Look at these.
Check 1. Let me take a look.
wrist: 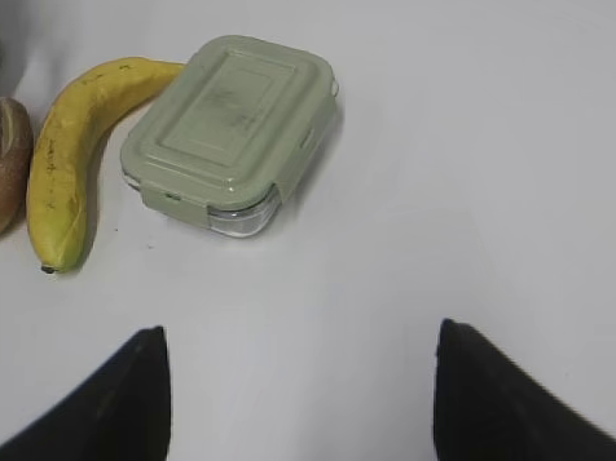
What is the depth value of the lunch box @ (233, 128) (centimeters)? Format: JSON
{"answer_cm": 39.8}
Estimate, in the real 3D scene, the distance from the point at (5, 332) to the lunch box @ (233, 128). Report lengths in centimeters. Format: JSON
{"answer_cm": 18.8}
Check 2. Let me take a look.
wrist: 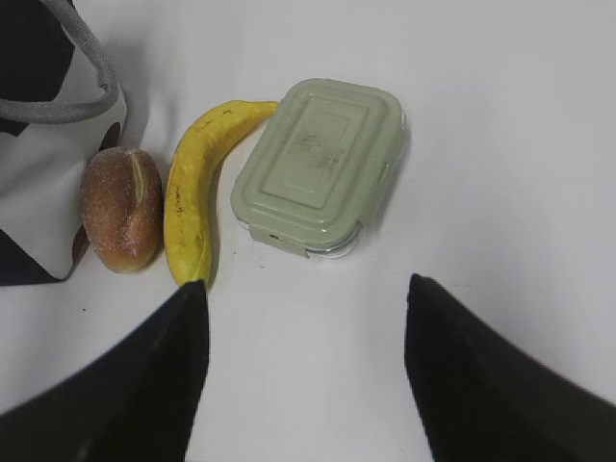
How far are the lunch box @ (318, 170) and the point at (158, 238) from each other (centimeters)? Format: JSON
{"answer_cm": 15.3}
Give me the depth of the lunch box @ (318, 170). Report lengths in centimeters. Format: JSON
{"answer_cm": 34.5}
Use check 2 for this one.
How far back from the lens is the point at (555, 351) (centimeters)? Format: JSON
{"answer_cm": 31.4}
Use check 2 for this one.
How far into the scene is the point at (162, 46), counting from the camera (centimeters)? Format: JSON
{"answer_cm": 53.7}
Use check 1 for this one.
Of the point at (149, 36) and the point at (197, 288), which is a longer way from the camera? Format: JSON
{"answer": "point at (149, 36)"}
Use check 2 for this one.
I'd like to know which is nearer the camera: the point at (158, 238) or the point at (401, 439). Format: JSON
{"answer": "point at (401, 439)"}
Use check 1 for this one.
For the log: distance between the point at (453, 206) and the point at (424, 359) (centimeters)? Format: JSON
{"answer_cm": 11.7}
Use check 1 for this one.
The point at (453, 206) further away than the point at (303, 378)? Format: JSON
{"answer": true}
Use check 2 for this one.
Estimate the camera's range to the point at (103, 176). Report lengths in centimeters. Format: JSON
{"answer_cm": 37.9}
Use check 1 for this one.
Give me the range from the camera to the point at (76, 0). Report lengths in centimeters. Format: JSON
{"answer_cm": 57.7}
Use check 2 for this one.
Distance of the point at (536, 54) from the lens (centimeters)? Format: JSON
{"answer_cm": 42.7}
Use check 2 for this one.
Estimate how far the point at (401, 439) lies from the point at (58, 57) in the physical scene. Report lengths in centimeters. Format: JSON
{"answer_cm": 36.2}
